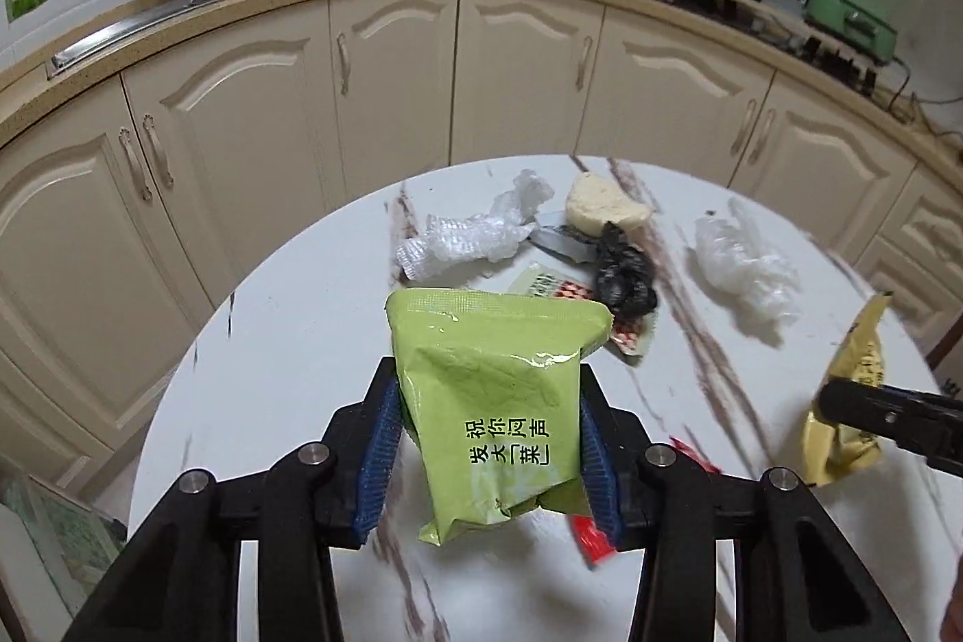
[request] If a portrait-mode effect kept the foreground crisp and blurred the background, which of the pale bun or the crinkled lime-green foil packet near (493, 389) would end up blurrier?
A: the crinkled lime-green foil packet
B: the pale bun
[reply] B
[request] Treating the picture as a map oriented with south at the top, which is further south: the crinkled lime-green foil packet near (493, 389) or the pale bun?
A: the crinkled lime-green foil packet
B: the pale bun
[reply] B
